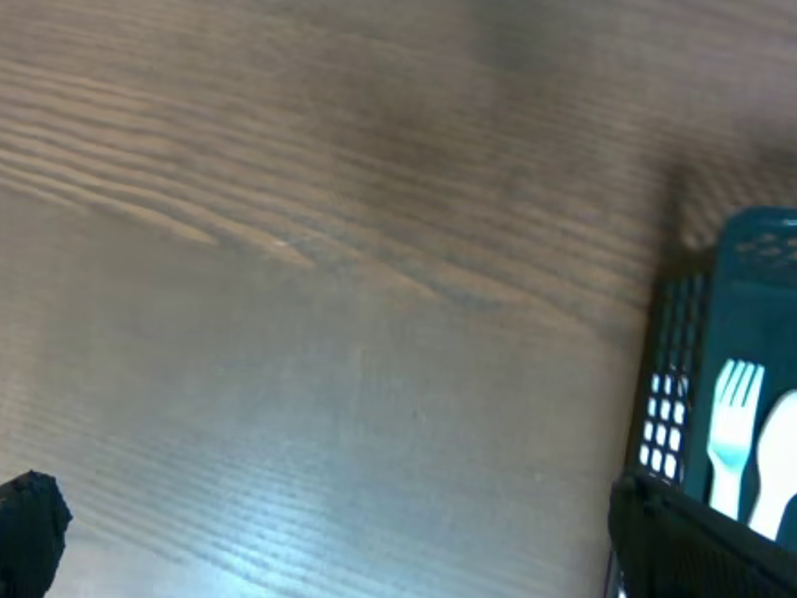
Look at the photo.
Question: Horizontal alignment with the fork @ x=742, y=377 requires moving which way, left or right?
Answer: right

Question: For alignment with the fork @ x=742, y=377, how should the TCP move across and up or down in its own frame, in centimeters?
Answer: right 22.2, down 10.3

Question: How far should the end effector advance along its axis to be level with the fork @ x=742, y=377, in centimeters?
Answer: 19.4

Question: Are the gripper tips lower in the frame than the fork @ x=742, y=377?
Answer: yes

